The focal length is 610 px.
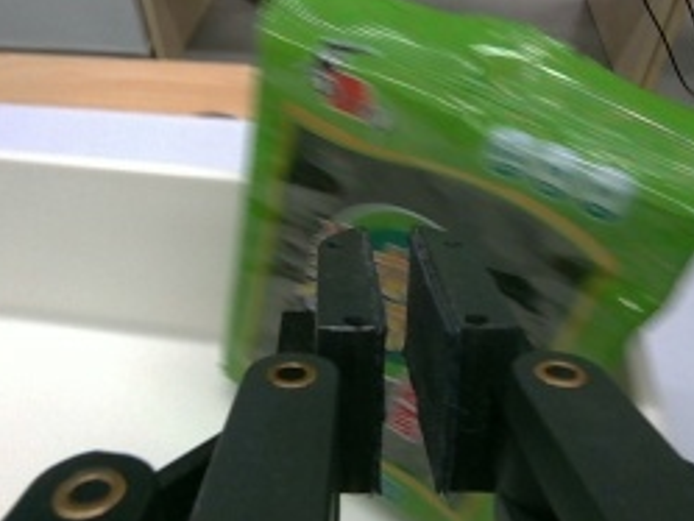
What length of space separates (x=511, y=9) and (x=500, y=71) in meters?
1.742

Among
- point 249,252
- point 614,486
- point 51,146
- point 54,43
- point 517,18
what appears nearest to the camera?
point 614,486

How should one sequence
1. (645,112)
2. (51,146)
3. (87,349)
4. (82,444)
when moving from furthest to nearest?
(51,146) > (87,349) > (82,444) > (645,112)

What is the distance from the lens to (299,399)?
65mm

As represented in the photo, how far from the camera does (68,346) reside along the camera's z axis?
0.776 ft

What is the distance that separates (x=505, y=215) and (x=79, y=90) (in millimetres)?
356

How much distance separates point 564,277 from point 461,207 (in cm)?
2.6

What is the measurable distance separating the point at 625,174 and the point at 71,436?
0.194 meters

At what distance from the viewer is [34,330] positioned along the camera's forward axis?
242mm

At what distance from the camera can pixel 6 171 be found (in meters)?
0.195

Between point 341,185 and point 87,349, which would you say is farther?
point 87,349

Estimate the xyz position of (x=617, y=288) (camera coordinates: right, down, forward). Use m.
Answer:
(0.055, 0.006, 0.123)

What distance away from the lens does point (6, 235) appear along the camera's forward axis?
0.707 ft

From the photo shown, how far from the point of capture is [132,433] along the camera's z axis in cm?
21.2

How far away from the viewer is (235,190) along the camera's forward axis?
186 mm

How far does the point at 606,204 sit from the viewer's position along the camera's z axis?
11.7 cm

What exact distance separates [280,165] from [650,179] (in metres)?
0.086

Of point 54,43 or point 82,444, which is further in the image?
point 54,43

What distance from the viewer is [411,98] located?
0.128 m

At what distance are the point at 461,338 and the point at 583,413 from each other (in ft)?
0.057

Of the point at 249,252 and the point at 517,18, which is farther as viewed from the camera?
the point at 517,18

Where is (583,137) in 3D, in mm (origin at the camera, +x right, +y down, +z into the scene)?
(47, -24, 120)

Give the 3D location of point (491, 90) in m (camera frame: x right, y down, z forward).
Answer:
(0.031, -0.036, 0.129)
